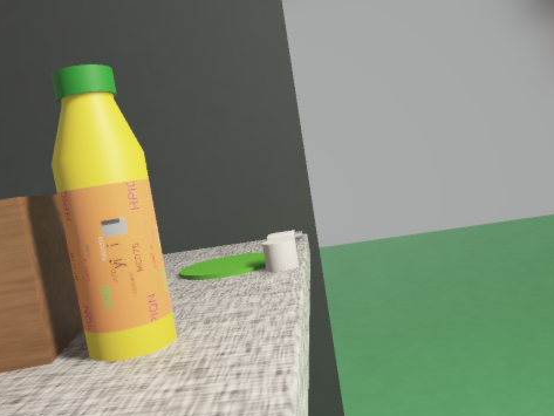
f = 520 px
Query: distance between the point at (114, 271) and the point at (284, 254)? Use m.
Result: 0.188
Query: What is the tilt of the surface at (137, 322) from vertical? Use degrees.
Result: 1
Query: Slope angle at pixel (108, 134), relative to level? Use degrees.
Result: 70
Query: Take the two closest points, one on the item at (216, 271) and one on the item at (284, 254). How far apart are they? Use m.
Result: 0.008
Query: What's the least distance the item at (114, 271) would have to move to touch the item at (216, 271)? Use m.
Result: 0.136
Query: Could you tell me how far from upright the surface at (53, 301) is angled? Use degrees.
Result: 0
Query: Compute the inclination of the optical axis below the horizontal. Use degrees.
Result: 4
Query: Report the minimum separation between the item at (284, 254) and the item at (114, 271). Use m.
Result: 0.141
